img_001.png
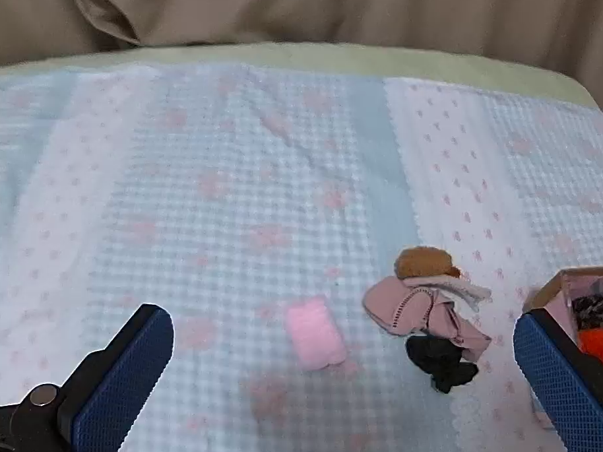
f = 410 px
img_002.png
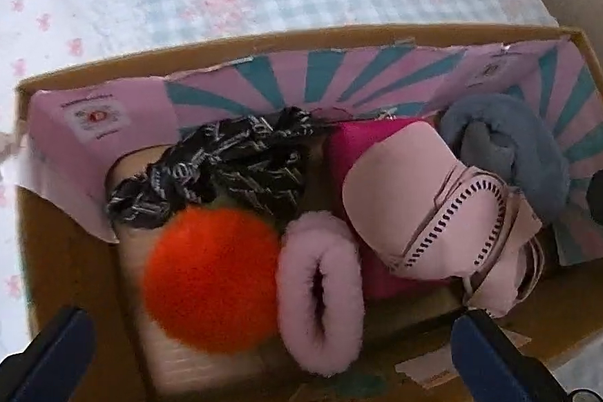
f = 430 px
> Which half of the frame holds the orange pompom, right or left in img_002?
Left.
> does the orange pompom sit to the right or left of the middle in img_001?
Right.
